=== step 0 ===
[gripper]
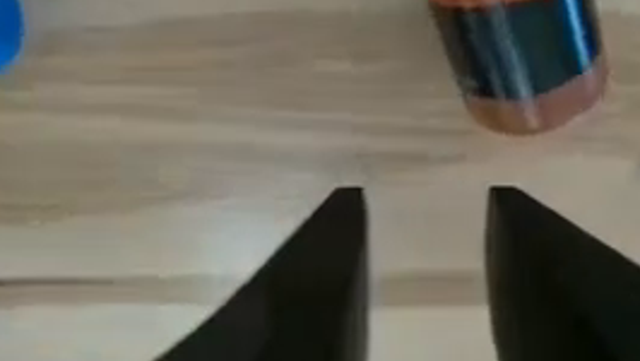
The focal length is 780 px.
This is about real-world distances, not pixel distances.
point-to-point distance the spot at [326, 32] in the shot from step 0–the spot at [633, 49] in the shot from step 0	8.1 centimeters
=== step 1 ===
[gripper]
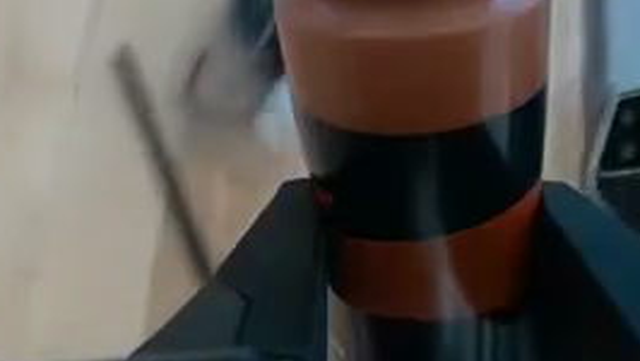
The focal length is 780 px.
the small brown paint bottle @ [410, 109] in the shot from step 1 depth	8.4 centimeters
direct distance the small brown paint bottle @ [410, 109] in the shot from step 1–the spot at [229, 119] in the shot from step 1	26.1 centimeters
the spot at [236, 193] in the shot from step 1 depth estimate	33.7 centimeters
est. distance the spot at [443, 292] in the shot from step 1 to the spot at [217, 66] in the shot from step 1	26.1 centimeters
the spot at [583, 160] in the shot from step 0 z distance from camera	21.9 centimeters
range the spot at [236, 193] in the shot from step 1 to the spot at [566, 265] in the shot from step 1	25.8 centimeters
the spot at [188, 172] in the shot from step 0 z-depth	20.8 centimeters
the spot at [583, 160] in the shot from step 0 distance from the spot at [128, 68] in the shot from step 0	12.7 centimeters
